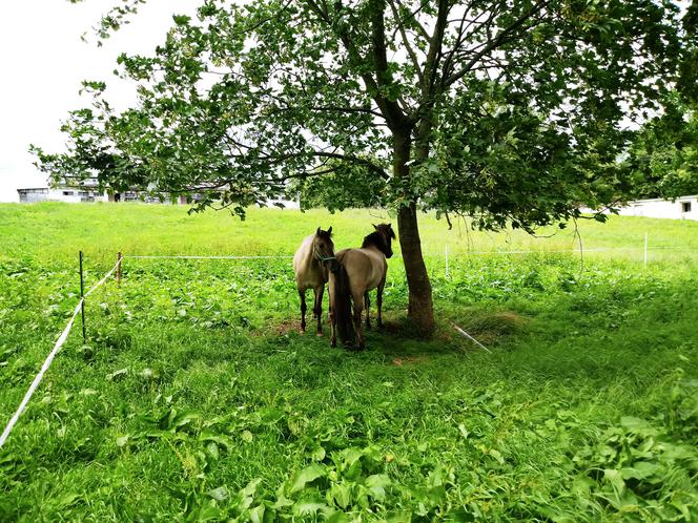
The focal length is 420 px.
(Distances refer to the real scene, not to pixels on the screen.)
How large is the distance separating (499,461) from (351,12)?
5.08 metres

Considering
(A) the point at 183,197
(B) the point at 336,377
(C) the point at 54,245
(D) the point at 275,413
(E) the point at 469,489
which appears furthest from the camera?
(C) the point at 54,245

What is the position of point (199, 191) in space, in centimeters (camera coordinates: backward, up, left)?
(-592, 99, 213)

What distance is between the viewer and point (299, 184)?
7.96 meters

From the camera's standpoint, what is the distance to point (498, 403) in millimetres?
4082

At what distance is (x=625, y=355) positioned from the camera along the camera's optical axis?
5.67 meters

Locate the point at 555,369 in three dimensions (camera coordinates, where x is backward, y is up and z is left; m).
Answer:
(-5.23, -1.35, -2.59)

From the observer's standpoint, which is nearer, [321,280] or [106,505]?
[106,505]

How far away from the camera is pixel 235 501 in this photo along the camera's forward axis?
274 cm

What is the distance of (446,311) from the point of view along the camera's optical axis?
29.8 ft

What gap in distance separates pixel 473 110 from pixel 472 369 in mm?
3483

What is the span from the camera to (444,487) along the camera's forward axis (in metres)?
2.72

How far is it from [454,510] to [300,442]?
145 cm

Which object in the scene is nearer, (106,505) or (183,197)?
(106,505)

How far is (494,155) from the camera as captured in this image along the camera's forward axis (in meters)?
4.44

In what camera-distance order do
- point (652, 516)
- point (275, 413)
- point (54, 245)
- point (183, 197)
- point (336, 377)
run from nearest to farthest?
point (652, 516)
point (275, 413)
point (336, 377)
point (183, 197)
point (54, 245)

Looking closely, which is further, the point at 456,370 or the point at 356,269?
the point at 356,269

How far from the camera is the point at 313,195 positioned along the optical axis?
8.11 metres

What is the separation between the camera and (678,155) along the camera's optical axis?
5898 mm

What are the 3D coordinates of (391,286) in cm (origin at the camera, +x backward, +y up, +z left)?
(-1158, -69, -118)

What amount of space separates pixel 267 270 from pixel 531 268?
8751 mm

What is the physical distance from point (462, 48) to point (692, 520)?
6967 mm

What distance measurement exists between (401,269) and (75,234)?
56.4ft
